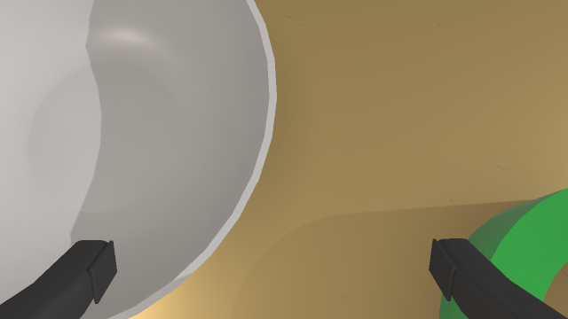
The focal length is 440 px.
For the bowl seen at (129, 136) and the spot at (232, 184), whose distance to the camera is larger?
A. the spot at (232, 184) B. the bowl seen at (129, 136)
B.

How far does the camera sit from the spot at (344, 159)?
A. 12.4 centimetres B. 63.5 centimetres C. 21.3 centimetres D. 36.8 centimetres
C.

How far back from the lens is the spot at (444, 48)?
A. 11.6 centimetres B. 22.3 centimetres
B.

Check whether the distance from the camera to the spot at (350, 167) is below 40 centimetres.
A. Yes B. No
A.

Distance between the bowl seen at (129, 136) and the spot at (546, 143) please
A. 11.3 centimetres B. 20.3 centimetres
B.

